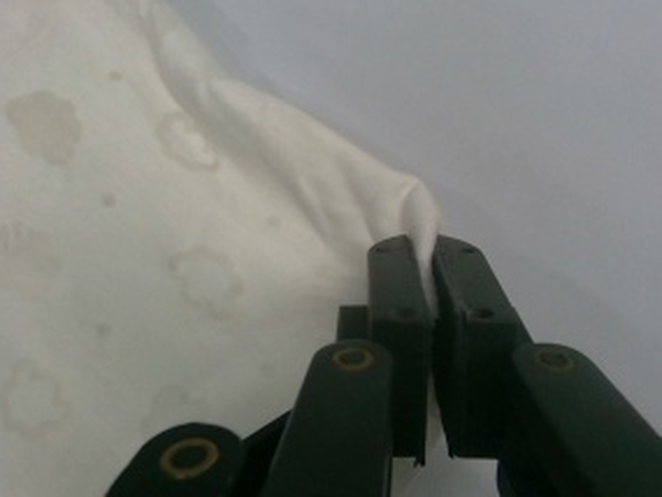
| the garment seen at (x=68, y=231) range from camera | 0.100 m |
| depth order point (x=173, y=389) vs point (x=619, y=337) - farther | Point (x=619, y=337) |
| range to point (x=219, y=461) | 0.058 m |
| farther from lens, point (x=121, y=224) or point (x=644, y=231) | Point (x=644, y=231) |
